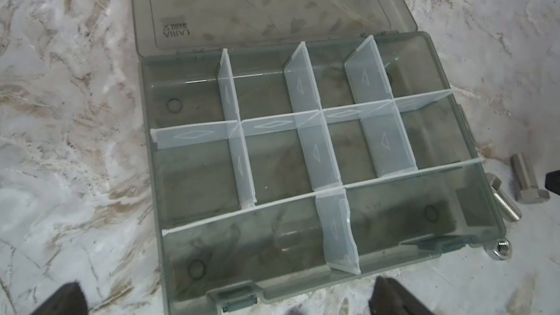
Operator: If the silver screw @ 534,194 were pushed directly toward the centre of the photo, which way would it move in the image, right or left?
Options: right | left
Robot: left
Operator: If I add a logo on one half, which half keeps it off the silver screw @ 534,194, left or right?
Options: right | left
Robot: left
